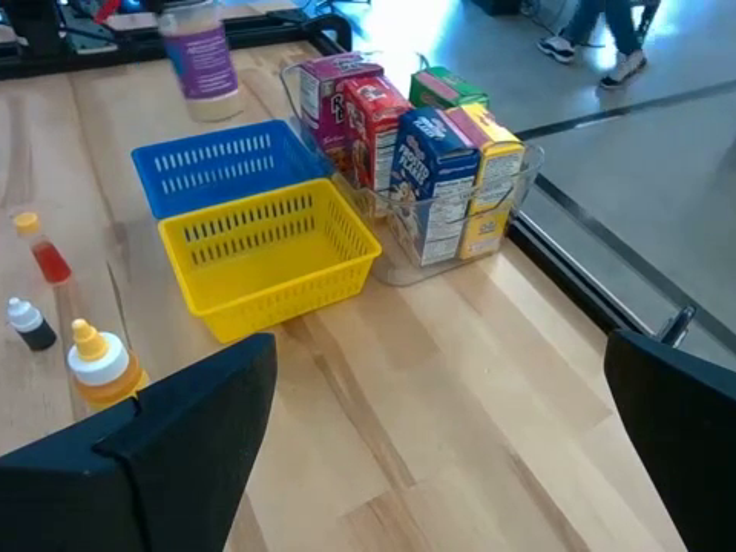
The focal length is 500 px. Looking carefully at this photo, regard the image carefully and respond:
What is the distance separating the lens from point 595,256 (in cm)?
174.9

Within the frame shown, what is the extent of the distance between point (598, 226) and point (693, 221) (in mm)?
428

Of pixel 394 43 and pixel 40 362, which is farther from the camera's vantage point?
pixel 394 43

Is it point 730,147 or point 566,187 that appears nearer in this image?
point 566,187

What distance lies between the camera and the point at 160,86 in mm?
693

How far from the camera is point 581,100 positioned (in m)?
2.605

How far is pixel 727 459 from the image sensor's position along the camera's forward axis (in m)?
0.070

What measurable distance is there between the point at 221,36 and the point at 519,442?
385 mm

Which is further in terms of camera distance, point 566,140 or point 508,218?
point 566,140

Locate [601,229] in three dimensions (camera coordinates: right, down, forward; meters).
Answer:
(0.907, -0.181, 1.863)

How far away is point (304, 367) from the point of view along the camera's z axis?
1.295 feet

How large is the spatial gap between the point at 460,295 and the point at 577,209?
66.78 inches

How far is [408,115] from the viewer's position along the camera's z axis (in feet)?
1.366

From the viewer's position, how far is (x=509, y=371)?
39.6 cm

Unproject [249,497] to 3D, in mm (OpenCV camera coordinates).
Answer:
(-76, 143, 326)

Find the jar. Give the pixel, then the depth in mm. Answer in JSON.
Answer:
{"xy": [201, 55], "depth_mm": 394}

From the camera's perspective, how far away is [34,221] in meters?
0.405

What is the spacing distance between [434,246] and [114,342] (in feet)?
0.878
